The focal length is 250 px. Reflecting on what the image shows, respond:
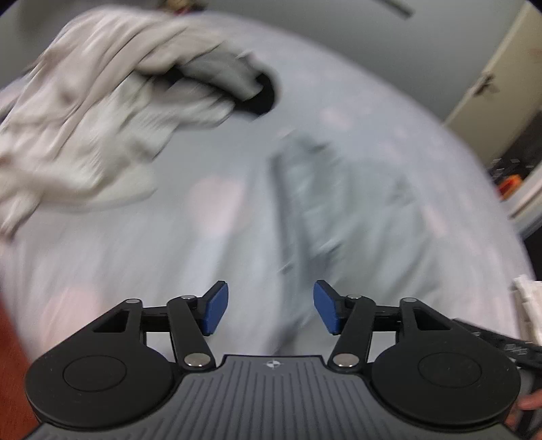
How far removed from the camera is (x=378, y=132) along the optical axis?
534mm

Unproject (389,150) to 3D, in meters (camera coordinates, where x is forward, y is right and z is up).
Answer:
(0.495, 0.255, 0.168)

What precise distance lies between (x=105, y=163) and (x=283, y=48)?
0.768 m

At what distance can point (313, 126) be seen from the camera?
414 mm

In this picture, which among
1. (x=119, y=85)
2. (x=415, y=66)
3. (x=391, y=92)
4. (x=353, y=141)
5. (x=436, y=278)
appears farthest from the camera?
(x=415, y=66)

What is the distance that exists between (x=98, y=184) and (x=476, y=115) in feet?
8.053

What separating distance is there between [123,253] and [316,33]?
2007 millimetres

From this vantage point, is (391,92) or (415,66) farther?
(415,66)

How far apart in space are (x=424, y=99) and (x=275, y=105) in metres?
1.896

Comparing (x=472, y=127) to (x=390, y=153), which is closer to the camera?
(x=390, y=153)

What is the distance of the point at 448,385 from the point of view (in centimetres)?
4.2

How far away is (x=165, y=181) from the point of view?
0.763ft

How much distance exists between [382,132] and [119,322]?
2.053 feet

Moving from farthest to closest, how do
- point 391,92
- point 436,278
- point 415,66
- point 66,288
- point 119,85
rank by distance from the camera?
point 415,66
point 391,92
point 436,278
point 119,85
point 66,288

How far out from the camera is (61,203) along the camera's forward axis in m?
0.172

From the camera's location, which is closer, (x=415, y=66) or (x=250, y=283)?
(x=250, y=283)

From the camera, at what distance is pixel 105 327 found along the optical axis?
0.235 ft

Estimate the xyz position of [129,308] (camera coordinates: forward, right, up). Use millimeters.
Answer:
(82, -55, -31)

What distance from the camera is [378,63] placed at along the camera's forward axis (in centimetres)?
152.2

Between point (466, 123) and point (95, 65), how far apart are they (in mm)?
2403

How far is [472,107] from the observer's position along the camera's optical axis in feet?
4.705

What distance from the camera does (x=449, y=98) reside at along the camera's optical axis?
150.9 centimetres

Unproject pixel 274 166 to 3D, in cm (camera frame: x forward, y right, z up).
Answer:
(30.5, 0.1, 7.4)
